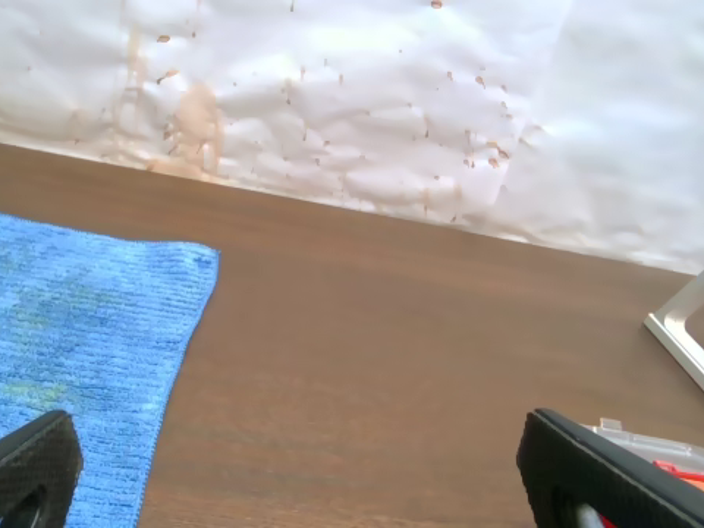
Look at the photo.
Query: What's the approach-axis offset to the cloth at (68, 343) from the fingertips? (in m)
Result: 0.187 m
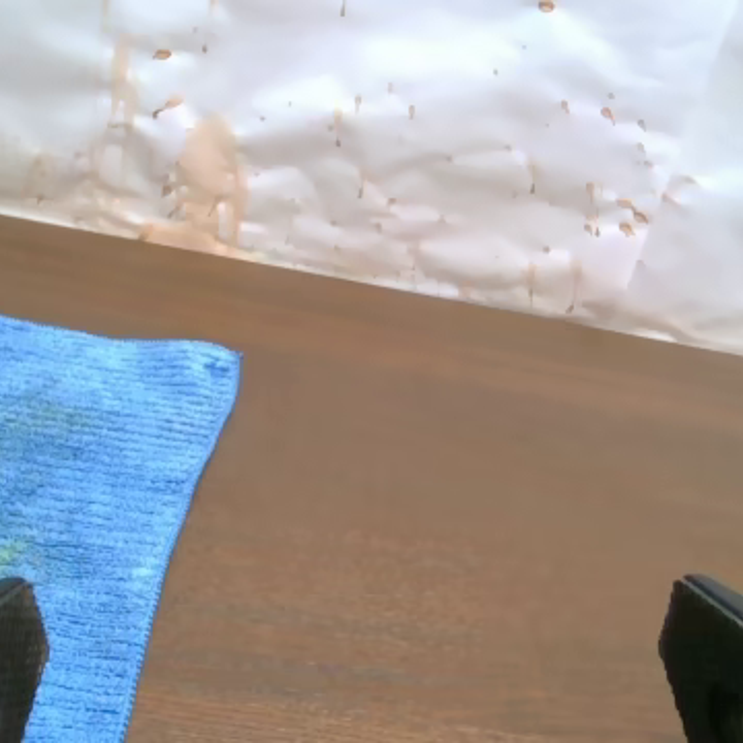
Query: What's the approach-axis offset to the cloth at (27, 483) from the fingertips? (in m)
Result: 0.187 m
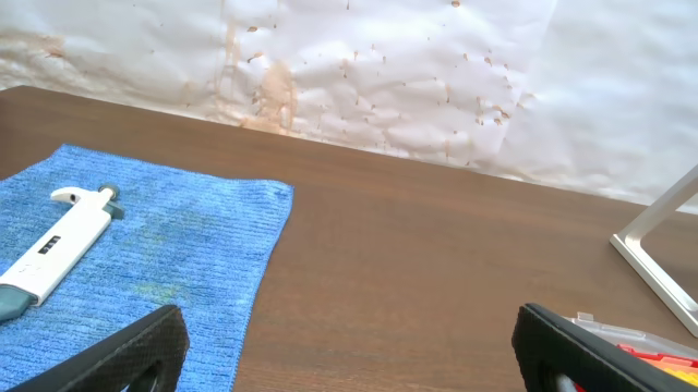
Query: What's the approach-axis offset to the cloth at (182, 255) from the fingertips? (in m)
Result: 0.188 m
